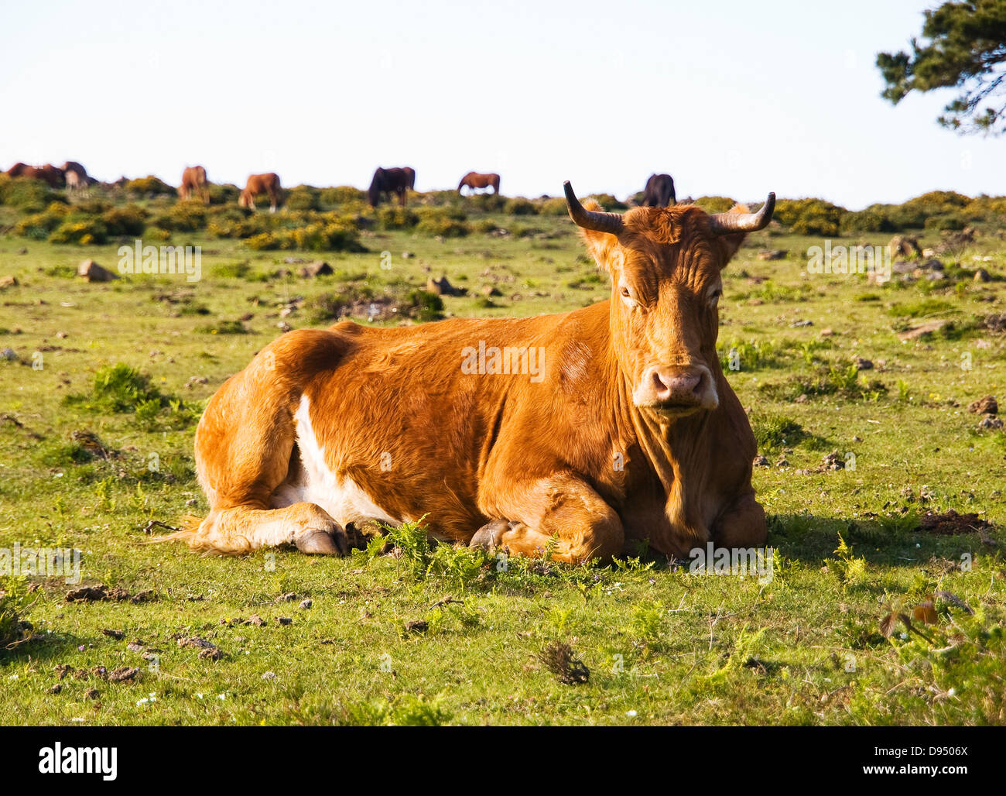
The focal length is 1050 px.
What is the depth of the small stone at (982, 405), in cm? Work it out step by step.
Edge pixels: (967, 407), (998, 408)
Actual size ~ 37.0 cm
Size in the image = sqrt((998 - 967)**2 + (408 - 407)**2) = 31 px
Distance = focal length * actual size / size in the image = 1050 * 37.0 / 31 = 1253.2 cm
